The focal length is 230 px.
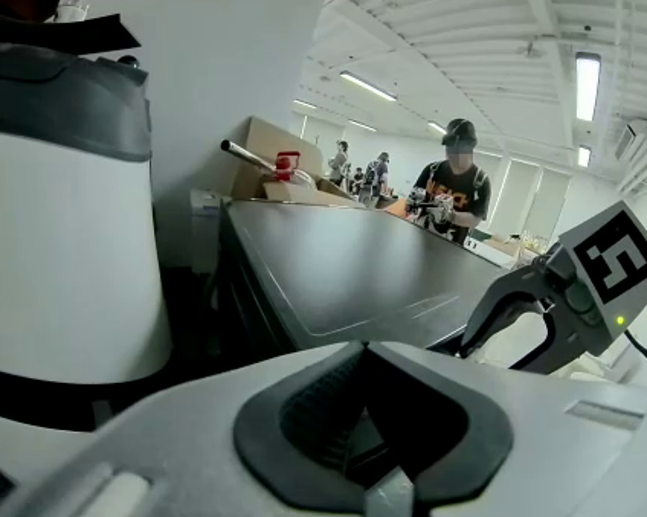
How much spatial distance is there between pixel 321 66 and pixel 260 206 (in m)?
4.372

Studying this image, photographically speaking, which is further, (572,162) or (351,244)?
(572,162)

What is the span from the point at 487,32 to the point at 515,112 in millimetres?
1984

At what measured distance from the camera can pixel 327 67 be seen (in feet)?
10.980

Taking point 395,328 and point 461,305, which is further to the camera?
point 461,305

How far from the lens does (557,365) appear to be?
0.431ft

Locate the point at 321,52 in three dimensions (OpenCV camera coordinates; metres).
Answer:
(-0.156, -3.238, 2.836)

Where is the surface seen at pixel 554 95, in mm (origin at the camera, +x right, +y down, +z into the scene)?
(2730, -1919, 1492)

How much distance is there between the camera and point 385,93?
323.3 centimetres

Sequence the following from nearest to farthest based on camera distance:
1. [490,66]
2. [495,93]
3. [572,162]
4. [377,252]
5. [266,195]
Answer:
[377,252] < [266,195] < [490,66] < [495,93] < [572,162]

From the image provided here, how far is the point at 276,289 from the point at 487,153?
5.855 metres

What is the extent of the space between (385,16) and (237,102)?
76.53 inches

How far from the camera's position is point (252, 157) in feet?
2.692

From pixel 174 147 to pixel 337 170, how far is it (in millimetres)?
4145

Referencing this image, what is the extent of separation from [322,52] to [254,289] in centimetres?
412.5

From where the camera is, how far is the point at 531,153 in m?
3.322

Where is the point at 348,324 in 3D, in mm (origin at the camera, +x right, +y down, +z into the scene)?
(25, 68, 234)

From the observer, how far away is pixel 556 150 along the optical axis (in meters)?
2.730

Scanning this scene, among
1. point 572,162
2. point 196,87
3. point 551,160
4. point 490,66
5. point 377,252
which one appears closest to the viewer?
point 377,252

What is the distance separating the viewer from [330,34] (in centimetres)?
221.9

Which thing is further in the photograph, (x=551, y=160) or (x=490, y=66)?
(x=551, y=160)

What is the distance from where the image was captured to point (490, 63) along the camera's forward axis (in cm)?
162.3

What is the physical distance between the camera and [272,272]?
29.9 cm
